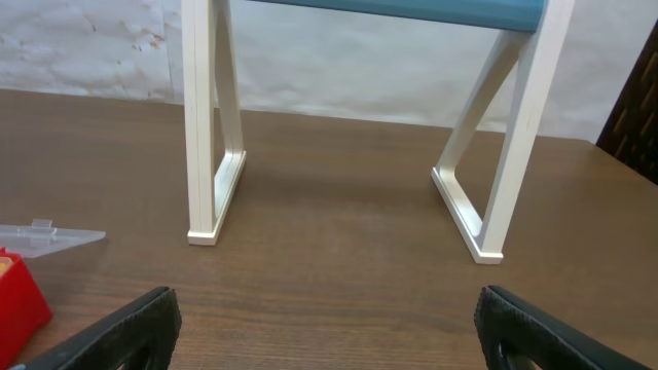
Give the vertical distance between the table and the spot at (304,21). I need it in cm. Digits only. 14.8
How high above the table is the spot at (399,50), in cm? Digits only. 12.2
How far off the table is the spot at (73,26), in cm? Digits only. 10.8
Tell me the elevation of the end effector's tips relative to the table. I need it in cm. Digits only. 15.5
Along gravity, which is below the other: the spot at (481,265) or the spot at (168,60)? spot at (481,265)
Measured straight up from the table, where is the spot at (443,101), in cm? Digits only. 4.6
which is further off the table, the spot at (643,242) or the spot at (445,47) spot at (445,47)
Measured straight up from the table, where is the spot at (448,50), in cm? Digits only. 13.0
